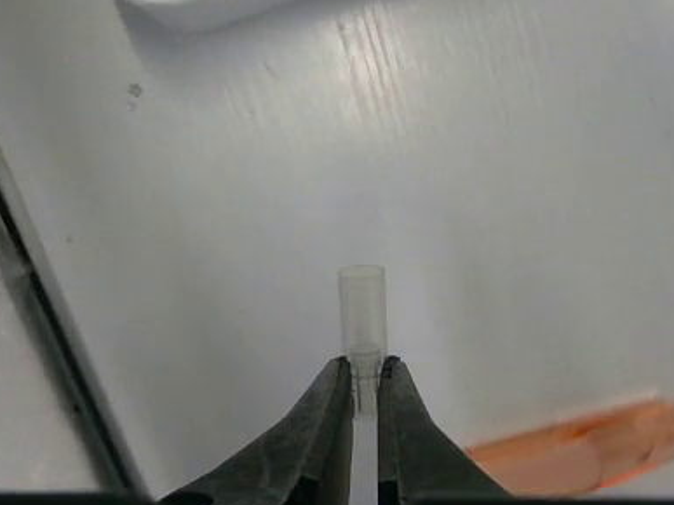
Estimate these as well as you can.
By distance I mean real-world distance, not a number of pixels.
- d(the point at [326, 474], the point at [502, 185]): 14.7 cm
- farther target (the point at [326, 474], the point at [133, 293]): The point at [133, 293]
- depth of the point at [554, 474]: 21.9 cm
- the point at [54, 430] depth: 22.5 cm
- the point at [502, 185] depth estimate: 21.8 cm
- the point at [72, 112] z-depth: 21.4 cm
